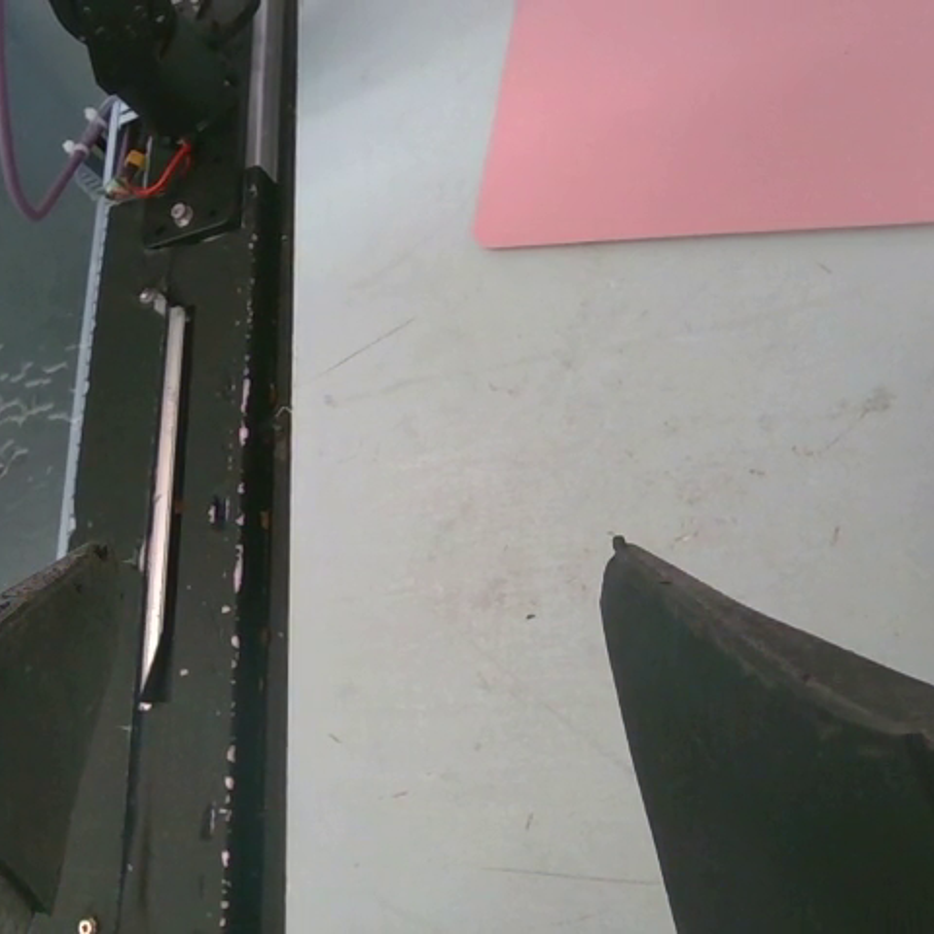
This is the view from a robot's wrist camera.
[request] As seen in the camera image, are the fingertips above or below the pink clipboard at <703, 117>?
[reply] below
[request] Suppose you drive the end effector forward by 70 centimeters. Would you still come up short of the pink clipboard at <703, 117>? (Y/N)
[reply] N
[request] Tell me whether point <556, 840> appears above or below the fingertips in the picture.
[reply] below
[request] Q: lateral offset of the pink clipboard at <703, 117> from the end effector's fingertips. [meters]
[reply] right: 0.160
